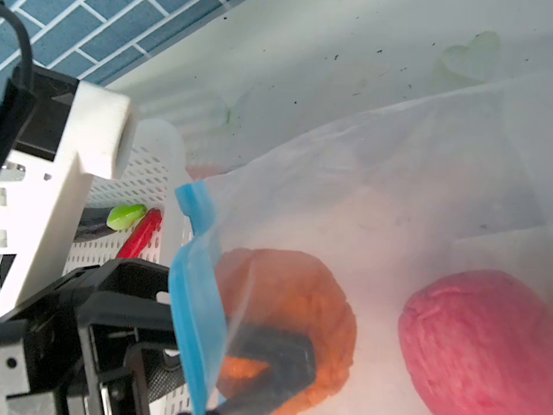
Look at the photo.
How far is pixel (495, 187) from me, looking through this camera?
28.1 cm
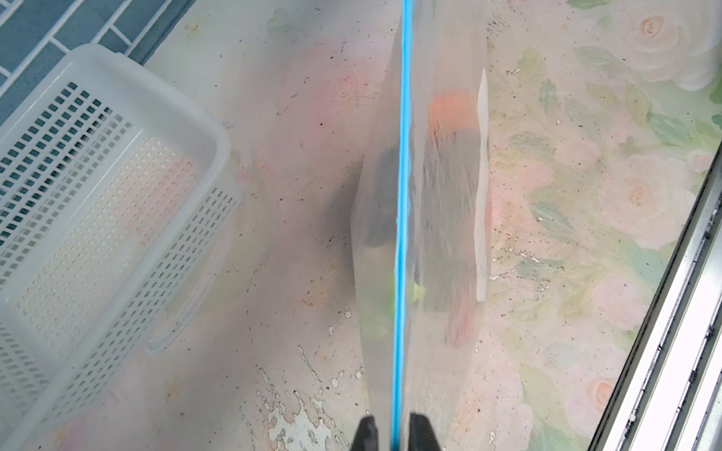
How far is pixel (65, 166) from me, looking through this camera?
47.5 cm
